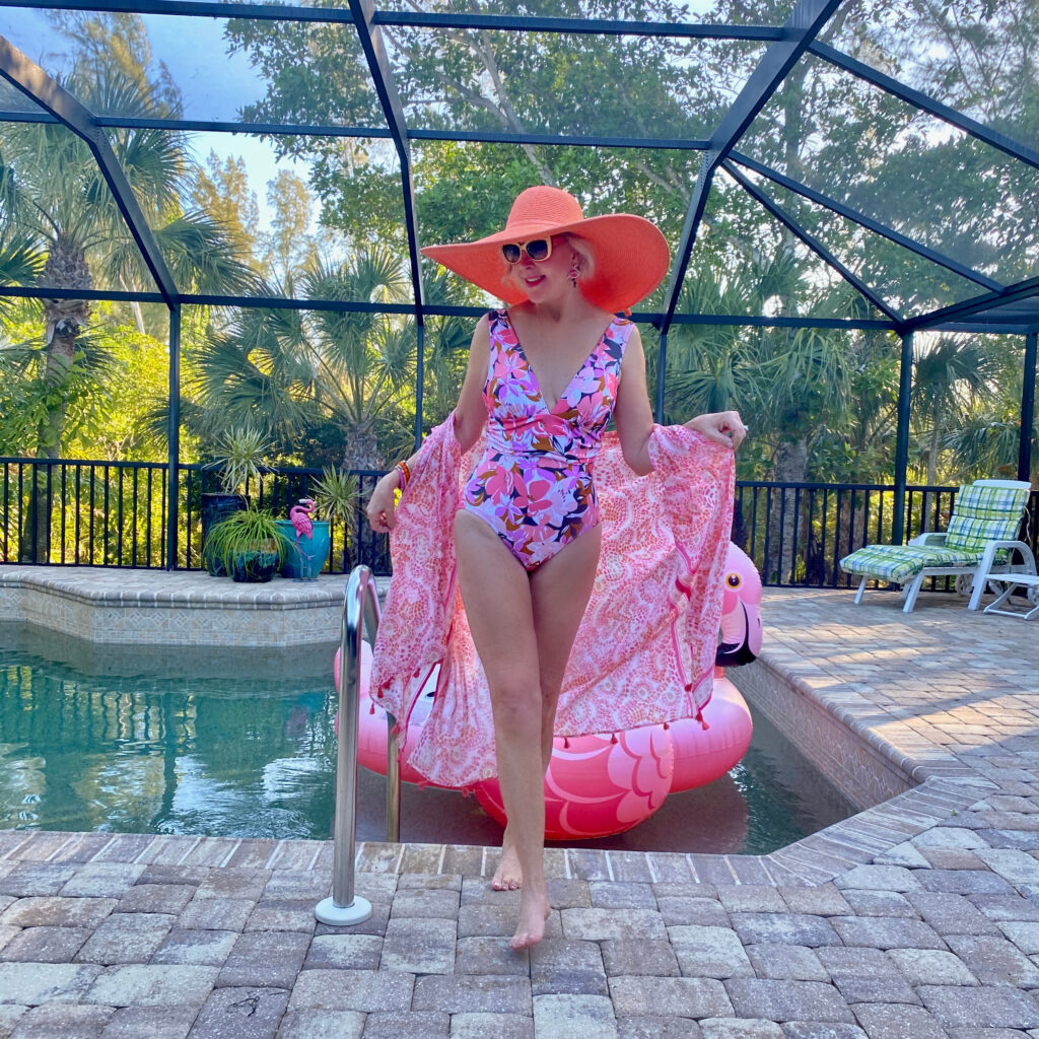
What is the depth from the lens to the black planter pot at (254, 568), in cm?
717.2
